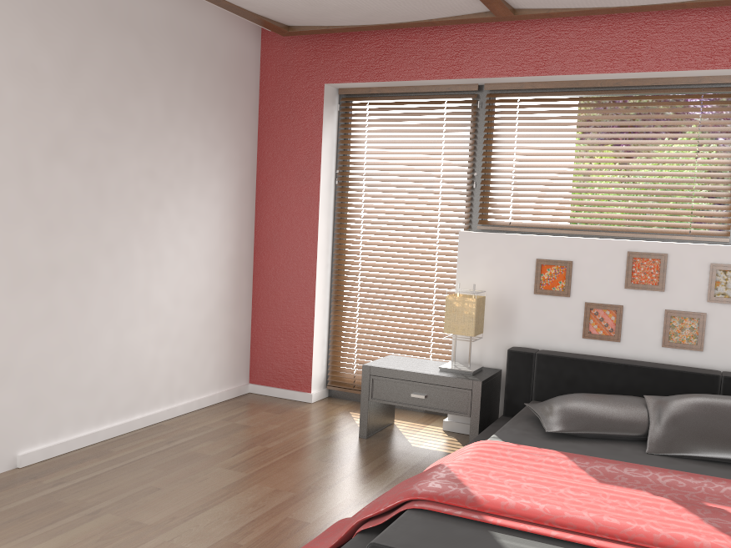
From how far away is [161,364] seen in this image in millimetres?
4327

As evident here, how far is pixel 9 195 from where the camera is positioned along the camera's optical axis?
3.33 meters

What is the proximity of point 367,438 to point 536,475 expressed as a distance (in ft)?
5.57

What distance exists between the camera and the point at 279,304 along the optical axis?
16.5ft

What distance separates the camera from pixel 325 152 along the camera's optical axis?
488 cm

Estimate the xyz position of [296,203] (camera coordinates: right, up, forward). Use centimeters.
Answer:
(-46, 47, 494)

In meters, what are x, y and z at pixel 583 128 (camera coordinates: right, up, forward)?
(1.27, 0.84, 4.31)

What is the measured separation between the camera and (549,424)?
3340 mm

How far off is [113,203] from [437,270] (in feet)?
6.54

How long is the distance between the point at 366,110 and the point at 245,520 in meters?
2.91

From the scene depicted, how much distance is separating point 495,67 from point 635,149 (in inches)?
36.6

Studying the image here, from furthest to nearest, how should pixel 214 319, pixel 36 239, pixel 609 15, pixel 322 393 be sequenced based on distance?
pixel 322 393, pixel 214 319, pixel 609 15, pixel 36 239

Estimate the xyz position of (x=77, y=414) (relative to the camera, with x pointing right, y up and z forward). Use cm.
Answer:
(-147, -72, 377)

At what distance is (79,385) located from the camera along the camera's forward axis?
377 centimetres

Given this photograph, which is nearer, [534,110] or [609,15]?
[609,15]

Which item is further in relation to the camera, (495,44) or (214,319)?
(214,319)

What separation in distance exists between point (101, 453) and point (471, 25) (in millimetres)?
3137

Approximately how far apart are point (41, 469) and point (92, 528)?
0.77 m

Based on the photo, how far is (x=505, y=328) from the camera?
168 inches

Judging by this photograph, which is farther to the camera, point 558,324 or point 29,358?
point 558,324

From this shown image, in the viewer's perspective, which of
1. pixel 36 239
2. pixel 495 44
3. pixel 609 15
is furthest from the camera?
pixel 495 44

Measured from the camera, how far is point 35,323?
11.5 ft

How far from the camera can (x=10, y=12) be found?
3275 millimetres
